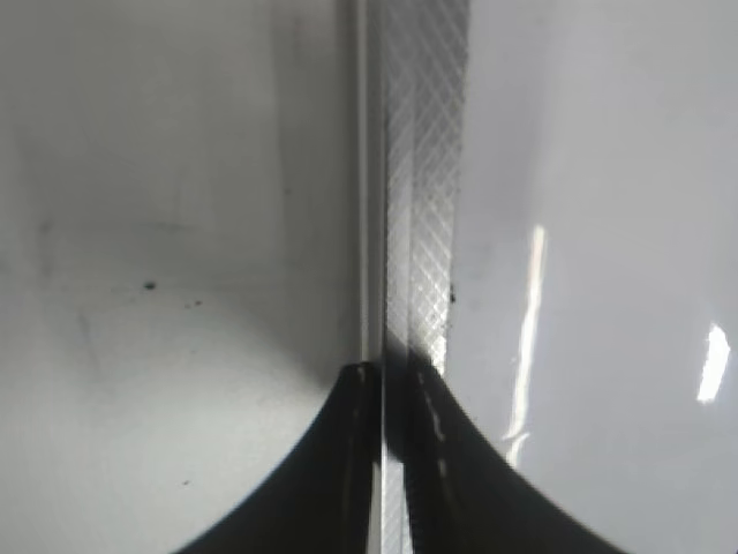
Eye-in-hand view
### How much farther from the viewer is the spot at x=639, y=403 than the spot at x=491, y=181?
0.042 metres behind.

